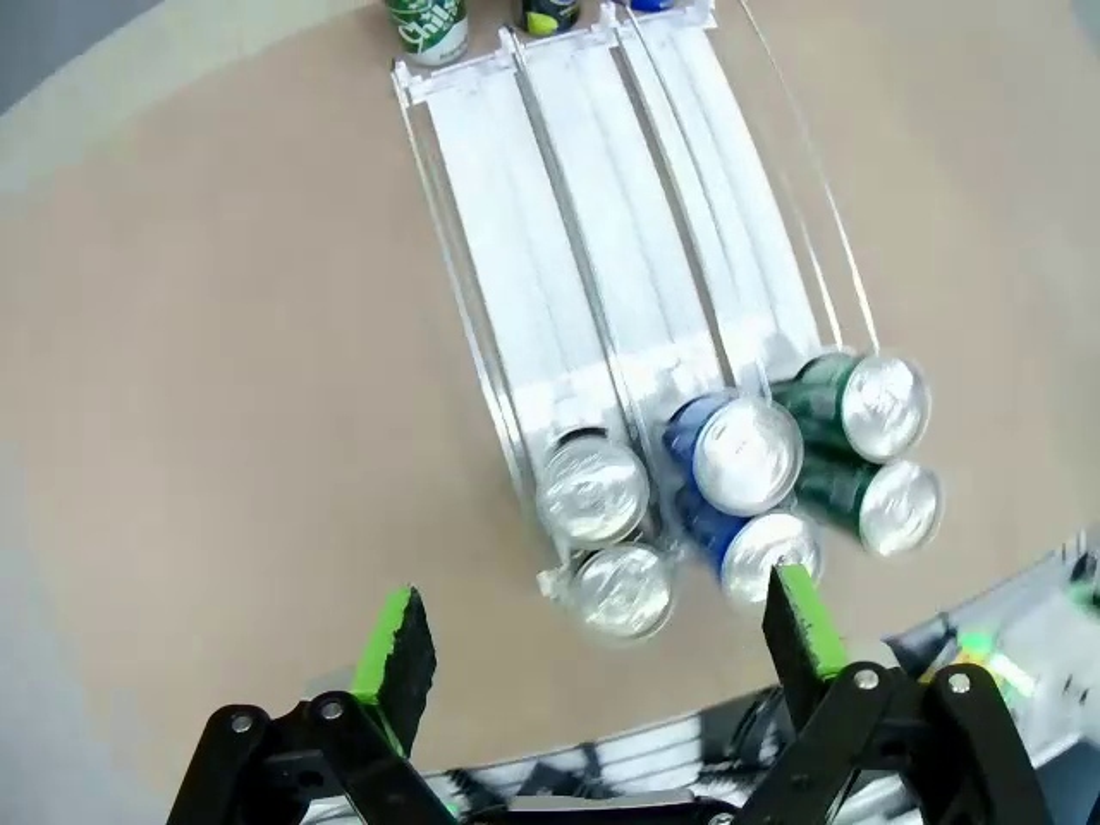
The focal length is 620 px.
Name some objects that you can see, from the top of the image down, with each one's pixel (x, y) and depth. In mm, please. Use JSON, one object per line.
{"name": "green soda can", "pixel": [872, 408], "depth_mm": 272}
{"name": "blue soda can", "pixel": [743, 454], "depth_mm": 275}
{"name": "black soda can", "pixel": [592, 490], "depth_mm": 294}
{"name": "green soda can", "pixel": [894, 509], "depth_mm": 275}
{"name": "blue soda can", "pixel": [743, 552], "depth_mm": 277}

